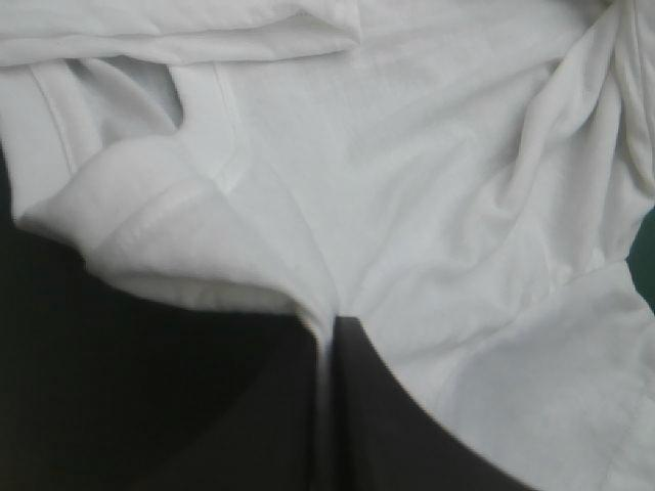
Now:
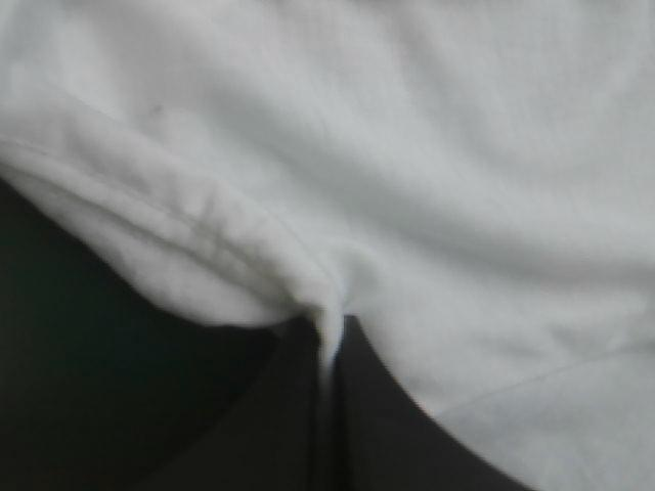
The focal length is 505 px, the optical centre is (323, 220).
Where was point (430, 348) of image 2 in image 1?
hidden
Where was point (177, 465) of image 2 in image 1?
on the gripper
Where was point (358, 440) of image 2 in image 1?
on the gripper
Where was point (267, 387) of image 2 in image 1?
on the gripper
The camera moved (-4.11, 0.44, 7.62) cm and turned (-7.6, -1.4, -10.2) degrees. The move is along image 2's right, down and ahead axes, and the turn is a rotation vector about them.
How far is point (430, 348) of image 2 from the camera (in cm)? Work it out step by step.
Same point in image 1: hidden, so can't triangulate
Depth ≈ 12.6 cm
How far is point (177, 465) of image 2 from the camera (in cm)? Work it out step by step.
Same point in image 1: it moves with the camera, so can't triangulate
Depth ≈ 6.3 cm
